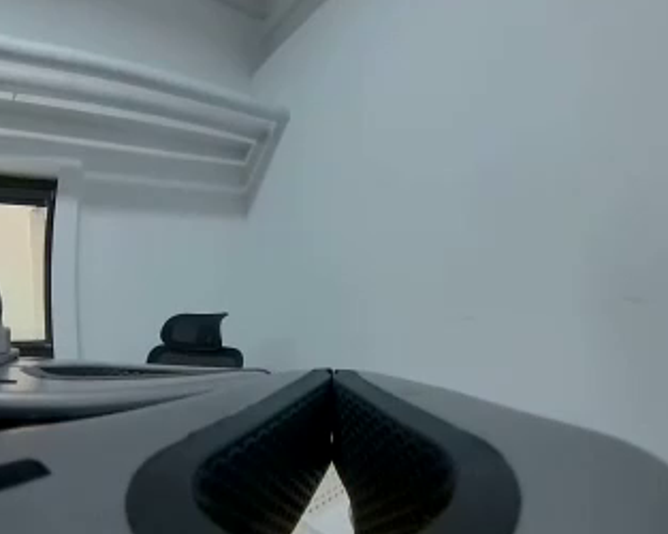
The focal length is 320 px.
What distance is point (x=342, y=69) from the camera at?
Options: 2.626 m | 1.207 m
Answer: 1.207 m
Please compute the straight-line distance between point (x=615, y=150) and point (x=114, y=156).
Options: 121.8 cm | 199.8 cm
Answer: 199.8 cm
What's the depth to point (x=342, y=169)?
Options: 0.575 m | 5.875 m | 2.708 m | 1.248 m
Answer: 1.248 m
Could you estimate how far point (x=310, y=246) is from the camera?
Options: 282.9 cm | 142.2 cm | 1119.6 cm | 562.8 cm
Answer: 142.2 cm
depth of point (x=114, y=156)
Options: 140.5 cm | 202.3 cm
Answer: 140.5 cm
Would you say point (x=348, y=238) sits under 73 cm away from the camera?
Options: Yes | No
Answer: No
